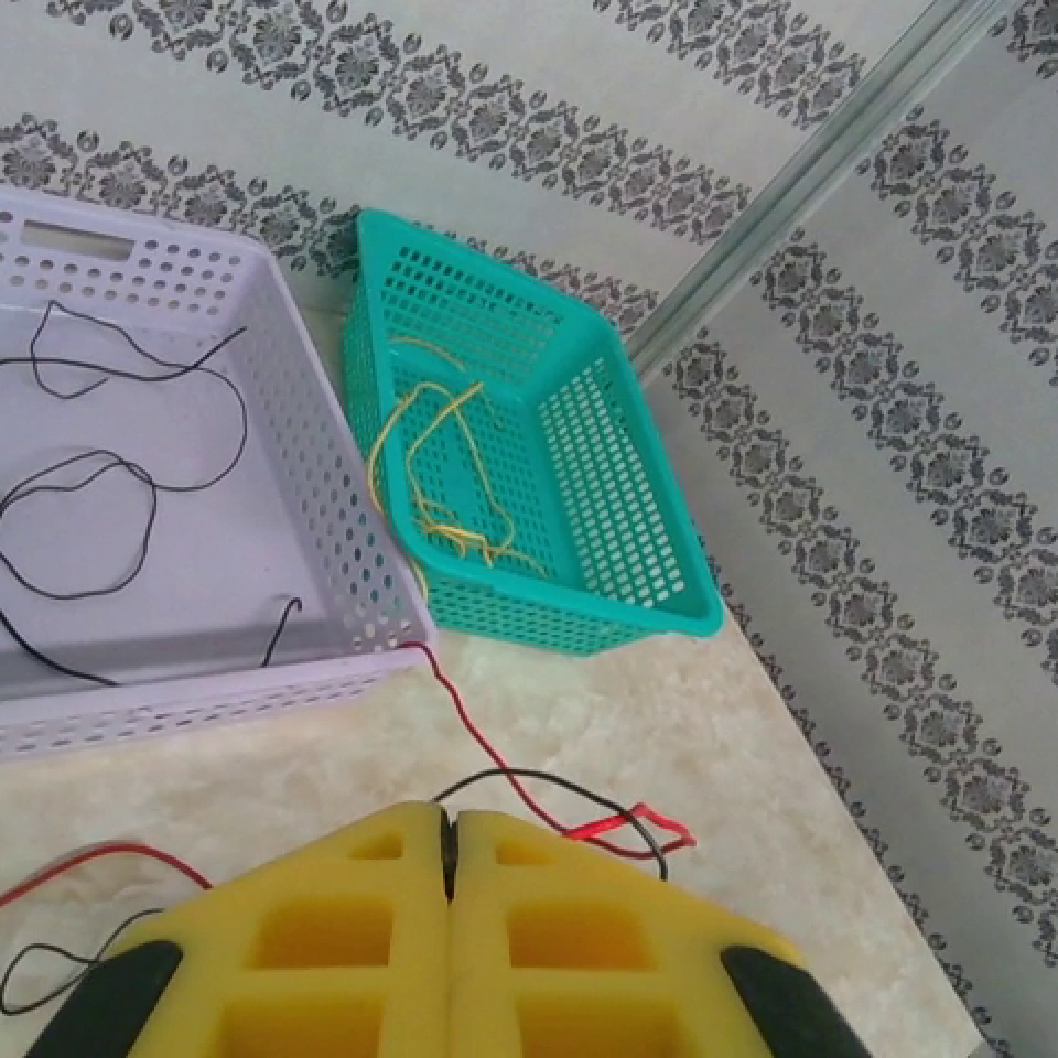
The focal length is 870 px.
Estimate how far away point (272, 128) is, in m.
0.593
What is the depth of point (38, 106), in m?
0.521
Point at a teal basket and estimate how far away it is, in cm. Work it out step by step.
Location: (607, 571)
Opposite edges: (427, 233), (592, 653)
Size in the image = √((592 - 427)² + (653 - 233)²) = 451 px
Physical size ≈ 35.9 cm
Distance from the camera = focal length × physical size / size in the image = 870 × 35.9 / 451 = 69.3 cm
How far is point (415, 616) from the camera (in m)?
0.481
